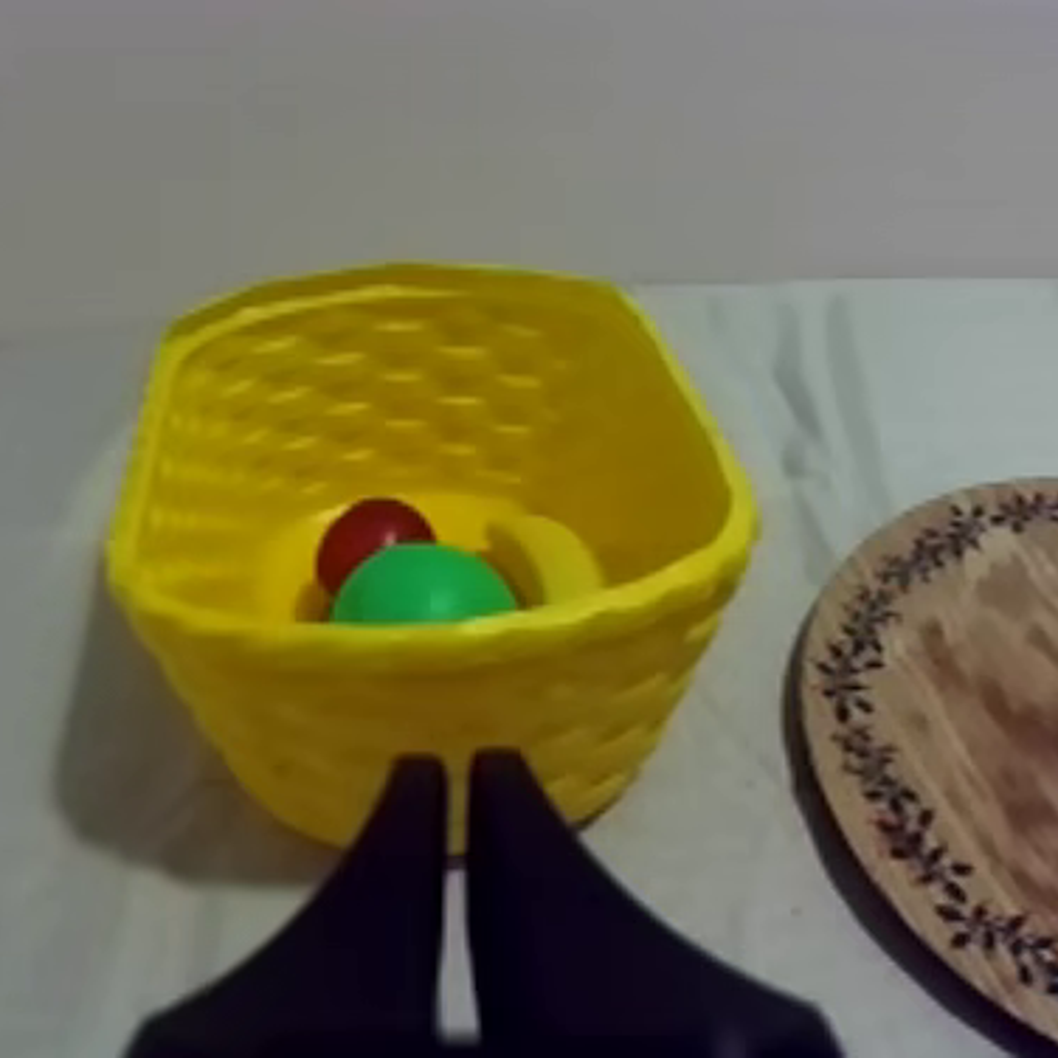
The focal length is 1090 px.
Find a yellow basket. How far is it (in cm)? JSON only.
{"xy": [426, 384], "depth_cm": 47.8}
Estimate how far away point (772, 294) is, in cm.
65.8
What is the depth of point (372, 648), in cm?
25.7
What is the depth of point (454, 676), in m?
0.265
